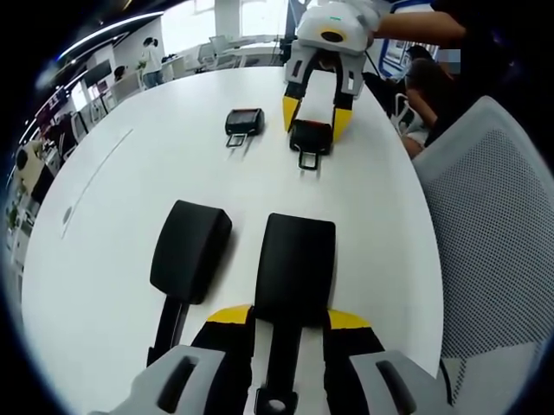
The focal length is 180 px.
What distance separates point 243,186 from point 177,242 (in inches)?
3.64

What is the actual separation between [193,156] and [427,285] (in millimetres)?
322

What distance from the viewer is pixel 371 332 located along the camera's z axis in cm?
7.1

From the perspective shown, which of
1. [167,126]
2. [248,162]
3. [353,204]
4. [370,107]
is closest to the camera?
[353,204]

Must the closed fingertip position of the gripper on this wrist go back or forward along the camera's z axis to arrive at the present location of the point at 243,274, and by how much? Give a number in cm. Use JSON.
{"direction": "forward", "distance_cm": 2.9}

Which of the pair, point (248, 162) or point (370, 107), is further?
point (370, 107)

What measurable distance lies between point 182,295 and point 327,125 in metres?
0.241

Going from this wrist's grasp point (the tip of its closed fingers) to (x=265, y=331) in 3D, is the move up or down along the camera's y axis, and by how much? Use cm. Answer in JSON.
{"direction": "down", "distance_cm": 2.6}

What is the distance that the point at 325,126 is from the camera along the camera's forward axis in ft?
0.682

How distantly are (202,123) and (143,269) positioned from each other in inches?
9.53

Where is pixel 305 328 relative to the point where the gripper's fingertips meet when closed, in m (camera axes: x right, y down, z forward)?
(0.013, 0.027, 0.009)

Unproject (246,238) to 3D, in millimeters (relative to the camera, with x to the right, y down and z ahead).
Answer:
(-34, 16, 161)

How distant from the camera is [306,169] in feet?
0.653

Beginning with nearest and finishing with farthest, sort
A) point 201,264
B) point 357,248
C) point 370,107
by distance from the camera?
point 201,264, point 357,248, point 370,107

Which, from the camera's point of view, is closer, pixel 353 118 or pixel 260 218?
pixel 260 218

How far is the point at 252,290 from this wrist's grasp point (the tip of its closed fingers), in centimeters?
3.7

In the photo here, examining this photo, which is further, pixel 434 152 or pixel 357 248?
pixel 434 152

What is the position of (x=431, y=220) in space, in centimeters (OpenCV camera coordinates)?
(20.4, 0.0, 19.4)

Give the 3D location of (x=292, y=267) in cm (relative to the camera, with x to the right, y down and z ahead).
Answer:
(0.5, 3.0, 11.1)

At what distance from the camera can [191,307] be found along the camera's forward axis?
0.417 ft

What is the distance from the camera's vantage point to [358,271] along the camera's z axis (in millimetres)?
150

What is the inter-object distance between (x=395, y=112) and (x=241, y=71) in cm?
135.5

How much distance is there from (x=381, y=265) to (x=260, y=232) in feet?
0.390

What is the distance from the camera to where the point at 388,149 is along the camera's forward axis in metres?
0.240

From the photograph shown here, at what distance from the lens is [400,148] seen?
247 millimetres

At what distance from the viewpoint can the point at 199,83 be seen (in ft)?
1.262

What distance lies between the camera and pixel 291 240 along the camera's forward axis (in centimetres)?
11.9
